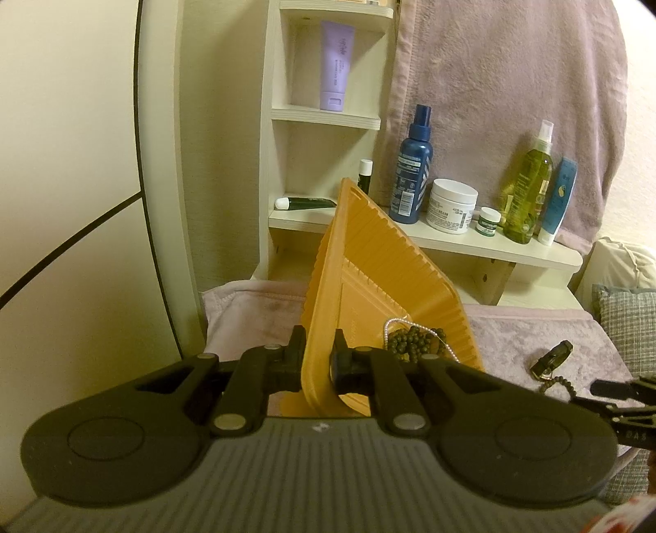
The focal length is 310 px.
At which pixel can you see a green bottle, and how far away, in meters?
[529,189], 0.338 meters

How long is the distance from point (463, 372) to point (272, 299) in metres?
0.316

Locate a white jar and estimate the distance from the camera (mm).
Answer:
(451,204), 353 mm

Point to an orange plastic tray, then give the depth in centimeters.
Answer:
[369, 282], 34.3 centimeters

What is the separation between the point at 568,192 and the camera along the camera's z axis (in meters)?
0.330

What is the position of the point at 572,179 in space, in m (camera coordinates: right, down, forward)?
(0.370, -0.119, 0.318)

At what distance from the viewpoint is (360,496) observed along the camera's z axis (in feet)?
0.129

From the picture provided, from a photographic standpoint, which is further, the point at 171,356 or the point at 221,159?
the point at 171,356

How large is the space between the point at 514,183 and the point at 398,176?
191 millimetres

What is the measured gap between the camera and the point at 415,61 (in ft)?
1.026

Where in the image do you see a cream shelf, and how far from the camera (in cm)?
[471,242], 35.9 cm

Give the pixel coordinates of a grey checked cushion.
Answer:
(627, 323)

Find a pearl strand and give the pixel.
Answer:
(386,331)

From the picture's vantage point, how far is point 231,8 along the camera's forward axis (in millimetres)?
313

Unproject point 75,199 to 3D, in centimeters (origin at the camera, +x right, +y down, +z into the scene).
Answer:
(-29.3, -7.3, 26.9)

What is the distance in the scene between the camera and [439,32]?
0.284 metres

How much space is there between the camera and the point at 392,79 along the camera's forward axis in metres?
0.331

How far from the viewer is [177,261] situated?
48.6cm

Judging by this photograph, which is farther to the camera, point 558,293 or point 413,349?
point 558,293

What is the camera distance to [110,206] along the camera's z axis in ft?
1.111

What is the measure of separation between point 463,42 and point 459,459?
432 mm

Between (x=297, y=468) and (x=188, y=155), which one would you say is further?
(x=188, y=155)

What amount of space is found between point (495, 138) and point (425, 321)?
0.270 metres
